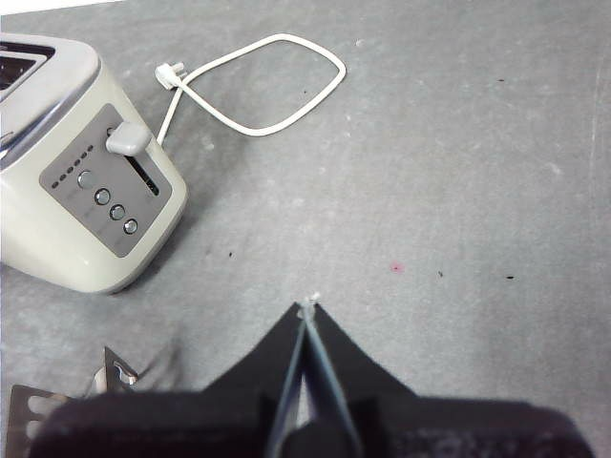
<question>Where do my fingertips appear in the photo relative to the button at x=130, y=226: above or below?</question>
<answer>below</answer>
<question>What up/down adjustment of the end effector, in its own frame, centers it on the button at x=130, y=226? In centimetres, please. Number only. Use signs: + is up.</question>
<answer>-6.3</answer>
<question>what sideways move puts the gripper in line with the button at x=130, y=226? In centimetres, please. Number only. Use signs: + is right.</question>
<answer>-15.9</answer>
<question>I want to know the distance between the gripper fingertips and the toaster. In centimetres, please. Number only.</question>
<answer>27.2</answer>
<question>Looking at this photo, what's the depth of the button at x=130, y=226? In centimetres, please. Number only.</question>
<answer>37.7</answer>
